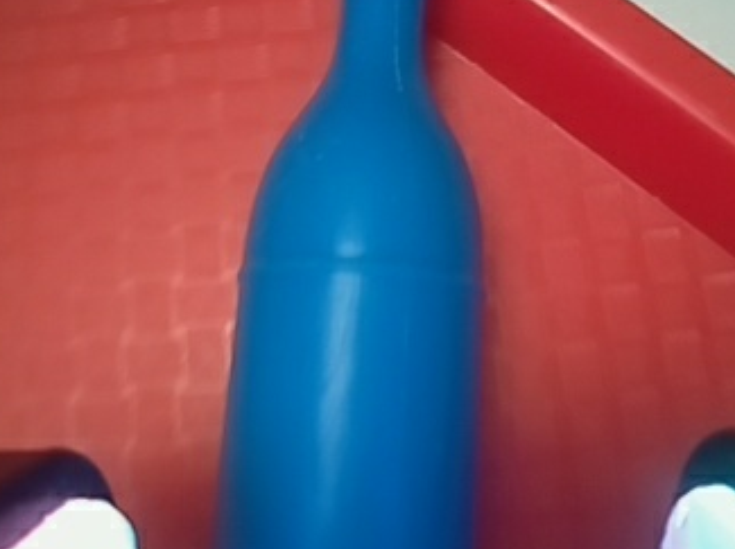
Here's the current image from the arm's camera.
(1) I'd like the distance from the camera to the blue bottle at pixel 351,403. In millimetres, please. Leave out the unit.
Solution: 89
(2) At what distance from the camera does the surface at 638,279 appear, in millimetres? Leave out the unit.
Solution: 122
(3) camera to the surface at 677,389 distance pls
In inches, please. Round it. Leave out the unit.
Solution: 5
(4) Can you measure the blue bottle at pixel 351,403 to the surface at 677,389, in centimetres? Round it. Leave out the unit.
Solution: 6
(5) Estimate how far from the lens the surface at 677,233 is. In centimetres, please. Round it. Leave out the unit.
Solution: 12
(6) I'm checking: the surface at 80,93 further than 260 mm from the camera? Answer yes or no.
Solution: no
